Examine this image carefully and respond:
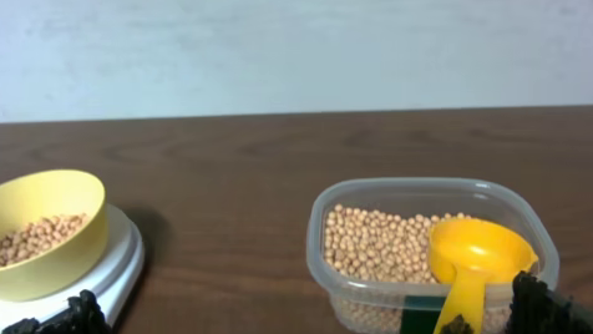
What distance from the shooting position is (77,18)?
0.566 metres

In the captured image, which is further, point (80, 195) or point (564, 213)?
point (564, 213)

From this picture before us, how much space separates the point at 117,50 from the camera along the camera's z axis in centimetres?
58.8

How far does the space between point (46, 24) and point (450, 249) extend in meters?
0.601

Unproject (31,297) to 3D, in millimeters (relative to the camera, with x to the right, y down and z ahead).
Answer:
(-190, 94, 284)

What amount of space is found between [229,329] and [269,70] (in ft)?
1.285

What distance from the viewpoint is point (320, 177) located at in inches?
18.71

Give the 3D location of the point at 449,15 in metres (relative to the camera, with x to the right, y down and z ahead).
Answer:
(0.203, -0.201, 0.544)

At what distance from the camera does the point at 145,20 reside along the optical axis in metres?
0.564

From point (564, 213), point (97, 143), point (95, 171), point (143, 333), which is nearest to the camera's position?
point (143, 333)

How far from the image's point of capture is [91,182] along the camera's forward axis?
1.114ft

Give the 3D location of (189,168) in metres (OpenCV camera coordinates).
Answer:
(-0.134, 0.003, 0.509)

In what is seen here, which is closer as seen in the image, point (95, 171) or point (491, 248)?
point (491, 248)

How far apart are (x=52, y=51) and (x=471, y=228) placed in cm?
60.8

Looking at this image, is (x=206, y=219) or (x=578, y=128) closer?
(x=206, y=219)

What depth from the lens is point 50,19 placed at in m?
0.569

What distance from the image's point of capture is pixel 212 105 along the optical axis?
2.054ft

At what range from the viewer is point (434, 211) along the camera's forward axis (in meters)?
0.330

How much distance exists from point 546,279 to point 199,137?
458 mm

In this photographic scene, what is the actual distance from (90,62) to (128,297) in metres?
0.405

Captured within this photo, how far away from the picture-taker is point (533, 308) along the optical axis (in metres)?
0.081

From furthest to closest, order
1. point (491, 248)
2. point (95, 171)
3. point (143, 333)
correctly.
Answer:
point (95, 171) > point (143, 333) > point (491, 248)

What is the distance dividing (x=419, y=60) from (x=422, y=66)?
0.038 feet
